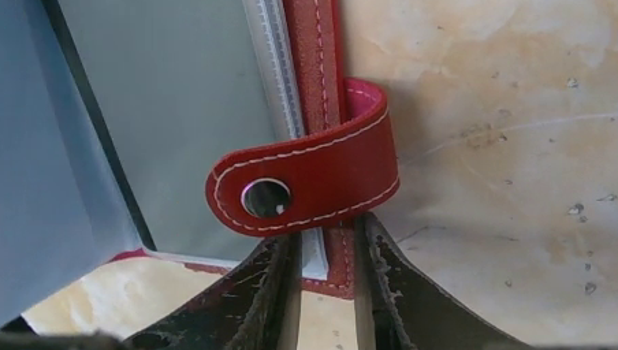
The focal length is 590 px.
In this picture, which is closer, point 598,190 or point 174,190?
point 598,190

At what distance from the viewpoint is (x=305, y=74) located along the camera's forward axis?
0.130m

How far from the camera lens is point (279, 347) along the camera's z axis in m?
0.080

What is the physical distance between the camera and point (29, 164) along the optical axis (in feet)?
0.482

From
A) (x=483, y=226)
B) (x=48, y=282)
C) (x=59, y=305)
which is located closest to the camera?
(x=483, y=226)

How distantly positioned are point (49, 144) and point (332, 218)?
0.077 meters

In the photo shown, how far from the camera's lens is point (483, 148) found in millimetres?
127

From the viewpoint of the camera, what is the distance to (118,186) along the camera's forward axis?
16.9 cm

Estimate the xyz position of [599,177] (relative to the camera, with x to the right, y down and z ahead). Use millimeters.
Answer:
(60, 0, 119)

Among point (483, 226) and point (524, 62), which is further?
point (483, 226)

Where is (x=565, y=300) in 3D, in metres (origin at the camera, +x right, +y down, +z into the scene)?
(0.061, 0.030, 0.138)

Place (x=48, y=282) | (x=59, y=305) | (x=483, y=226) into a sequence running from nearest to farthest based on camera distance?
(x=483, y=226), (x=48, y=282), (x=59, y=305)

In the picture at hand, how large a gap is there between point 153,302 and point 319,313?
6.4 centimetres

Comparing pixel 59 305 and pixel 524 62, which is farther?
pixel 59 305

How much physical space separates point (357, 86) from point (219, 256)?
2.68 inches

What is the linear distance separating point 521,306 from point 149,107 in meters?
0.104

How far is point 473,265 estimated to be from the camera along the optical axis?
5.67 inches

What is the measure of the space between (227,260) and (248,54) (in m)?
0.065

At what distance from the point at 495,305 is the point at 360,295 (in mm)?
46

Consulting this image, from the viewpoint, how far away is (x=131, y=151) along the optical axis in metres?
0.159

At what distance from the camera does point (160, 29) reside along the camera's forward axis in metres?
0.135

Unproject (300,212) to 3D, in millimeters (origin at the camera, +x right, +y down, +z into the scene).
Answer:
(-2, 7, 120)

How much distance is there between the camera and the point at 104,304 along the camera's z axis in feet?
0.725
